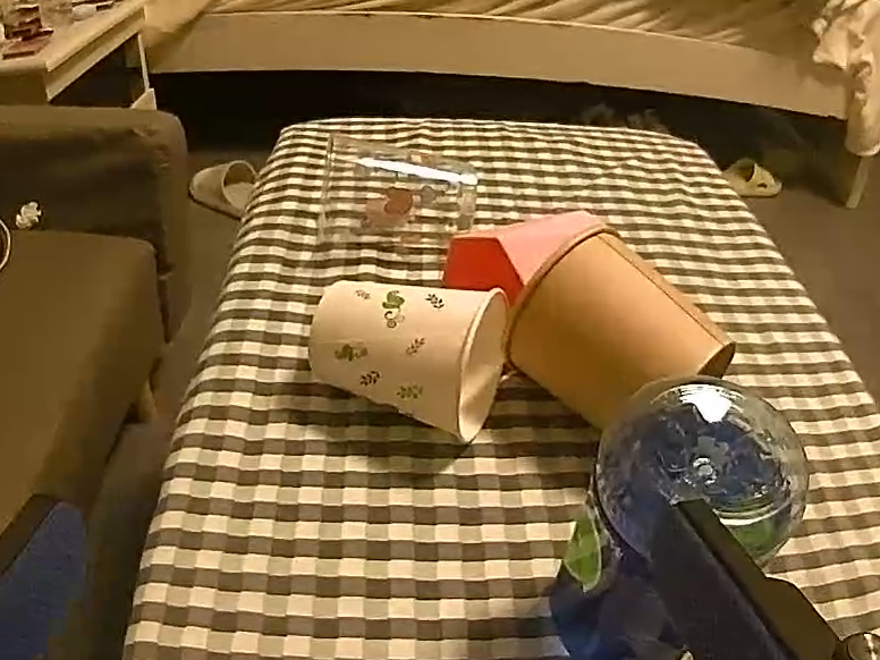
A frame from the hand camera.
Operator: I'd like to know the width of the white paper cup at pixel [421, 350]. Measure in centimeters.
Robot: 5.8 cm
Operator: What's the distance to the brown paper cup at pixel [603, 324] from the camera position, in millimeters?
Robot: 301 mm
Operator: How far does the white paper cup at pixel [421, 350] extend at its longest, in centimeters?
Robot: 9.5 cm
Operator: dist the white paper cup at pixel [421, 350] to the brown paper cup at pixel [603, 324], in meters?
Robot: 0.083 m
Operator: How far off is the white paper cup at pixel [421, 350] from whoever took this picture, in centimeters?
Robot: 30.4 cm
